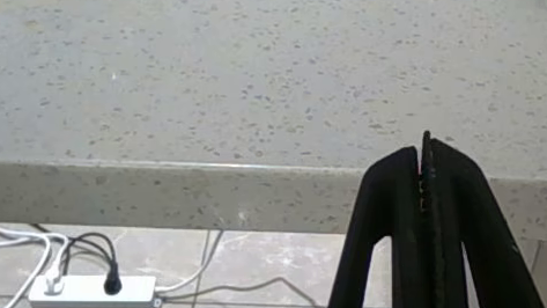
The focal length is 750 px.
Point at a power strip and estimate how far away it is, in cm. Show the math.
Position in the image: (82, 298)
Endpoints: (29, 293), (155, 295)
Size in pixels = sqrt((155 - 29)**2 + (295 - 293)**2) = 126 px
Actual size ~ 22.1 cm
Distance from the camera = focal length * actual size / size in pixels = 750 * 22.1 / 126 = 131.5 cm
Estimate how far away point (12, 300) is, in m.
1.286
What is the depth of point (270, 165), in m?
0.310
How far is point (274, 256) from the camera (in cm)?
138.1
